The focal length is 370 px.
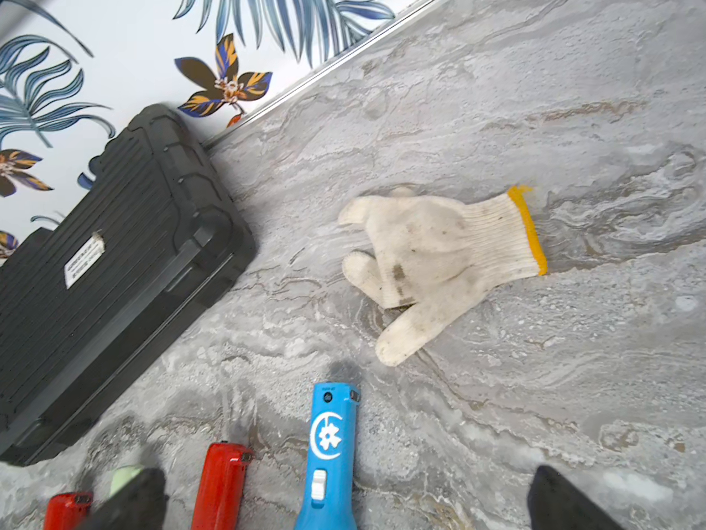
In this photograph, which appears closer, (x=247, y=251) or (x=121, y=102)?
(x=247, y=251)

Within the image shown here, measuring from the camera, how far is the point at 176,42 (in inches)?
18.51

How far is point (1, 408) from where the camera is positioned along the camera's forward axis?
408 millimetres

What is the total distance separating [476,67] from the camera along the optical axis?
398mm

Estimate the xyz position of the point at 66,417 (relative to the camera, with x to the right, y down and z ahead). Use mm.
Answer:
(-317, 159, 403)

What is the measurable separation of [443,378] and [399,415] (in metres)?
0.046

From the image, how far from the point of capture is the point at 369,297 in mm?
349

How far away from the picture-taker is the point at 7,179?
57.7 centimetres

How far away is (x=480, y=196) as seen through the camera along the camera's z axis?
341 millimetres

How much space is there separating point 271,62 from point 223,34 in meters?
0.068

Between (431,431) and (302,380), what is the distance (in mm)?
128

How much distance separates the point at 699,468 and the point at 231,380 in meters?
0.371

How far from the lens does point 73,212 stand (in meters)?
0.495

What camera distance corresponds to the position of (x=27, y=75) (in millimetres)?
463

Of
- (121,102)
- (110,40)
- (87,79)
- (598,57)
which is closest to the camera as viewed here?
(598,57)

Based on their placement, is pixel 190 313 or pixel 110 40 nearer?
pixel 190 313

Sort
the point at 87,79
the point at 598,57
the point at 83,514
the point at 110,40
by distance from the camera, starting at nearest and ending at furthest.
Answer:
the point at 598,57 < the point at 83,514 < the point at 110,40 < the point at 87,79

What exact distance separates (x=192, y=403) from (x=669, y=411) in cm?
40.9

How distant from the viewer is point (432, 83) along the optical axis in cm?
41.7

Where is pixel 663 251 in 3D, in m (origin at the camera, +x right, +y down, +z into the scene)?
(0.222, -0.008, 0.267)

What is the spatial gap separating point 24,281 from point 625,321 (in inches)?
26.28

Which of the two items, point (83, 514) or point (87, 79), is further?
point (87, 79)

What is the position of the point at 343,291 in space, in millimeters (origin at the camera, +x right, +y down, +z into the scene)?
(-10, 25, 364)
